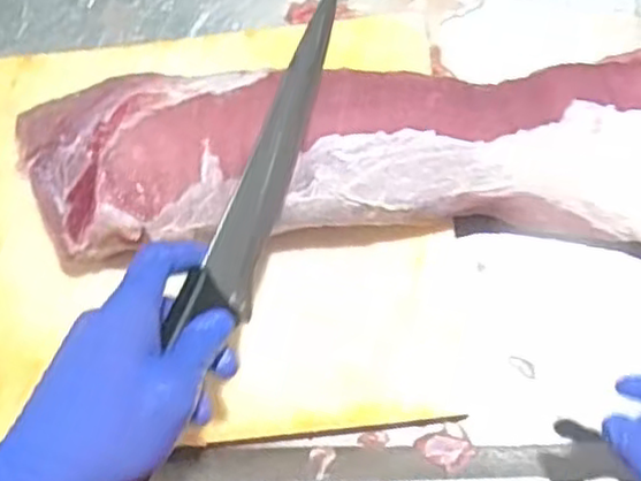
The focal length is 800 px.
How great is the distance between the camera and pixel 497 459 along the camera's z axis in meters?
0.550

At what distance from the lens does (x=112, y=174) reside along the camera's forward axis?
53.8 cm

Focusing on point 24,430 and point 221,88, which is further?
point 221,88

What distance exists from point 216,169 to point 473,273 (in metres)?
0.206

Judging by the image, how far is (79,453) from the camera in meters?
0.358

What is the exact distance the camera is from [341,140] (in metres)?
0.523

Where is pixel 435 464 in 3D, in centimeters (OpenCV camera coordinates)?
(7.9, 15.3, 54.6)

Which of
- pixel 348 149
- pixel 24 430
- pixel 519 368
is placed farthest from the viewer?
pixel 519 368

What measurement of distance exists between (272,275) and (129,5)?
0.872 feet

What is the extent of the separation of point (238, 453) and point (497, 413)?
0.186 metres

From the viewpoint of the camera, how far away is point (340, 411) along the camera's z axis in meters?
0.557

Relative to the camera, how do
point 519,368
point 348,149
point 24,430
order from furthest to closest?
point 519,368
point 348,149
point 24,430

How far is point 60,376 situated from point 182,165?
0.183 m

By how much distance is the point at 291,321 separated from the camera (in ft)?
1.873

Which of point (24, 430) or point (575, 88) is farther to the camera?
point (575, 88)

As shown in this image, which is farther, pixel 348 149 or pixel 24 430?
pixel 348 149

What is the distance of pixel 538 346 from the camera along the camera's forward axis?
578 millimetres

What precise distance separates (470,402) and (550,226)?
13.9 cm

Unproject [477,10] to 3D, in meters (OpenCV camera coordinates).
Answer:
(0.126, -0.185, 0.645)

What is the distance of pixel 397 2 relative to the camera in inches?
25.43

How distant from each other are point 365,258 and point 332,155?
89 millimetres

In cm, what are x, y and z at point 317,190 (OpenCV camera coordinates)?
(-0.2, -3.3, 52.5)

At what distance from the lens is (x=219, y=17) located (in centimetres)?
65.9
